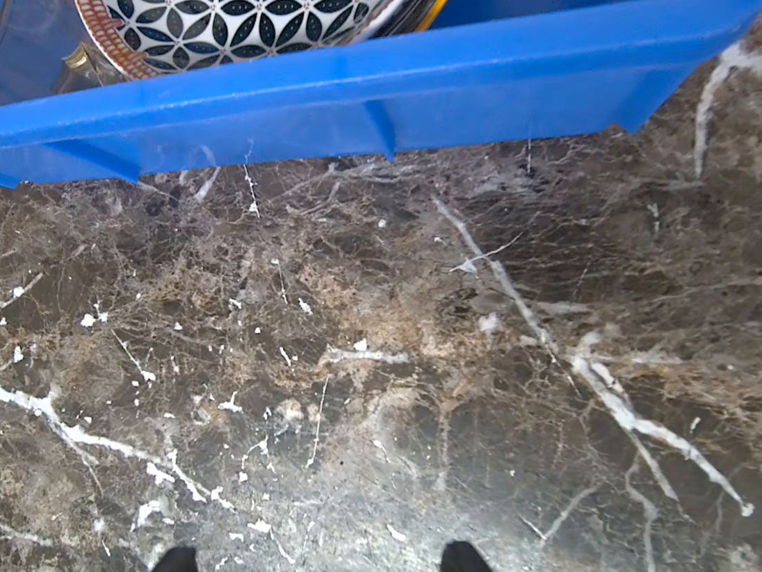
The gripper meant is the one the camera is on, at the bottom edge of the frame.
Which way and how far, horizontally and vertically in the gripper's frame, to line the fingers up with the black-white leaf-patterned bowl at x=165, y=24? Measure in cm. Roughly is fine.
left 8 centimetres, up 10 centimetres
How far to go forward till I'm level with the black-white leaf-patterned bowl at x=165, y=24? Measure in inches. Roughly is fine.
around 8 inches
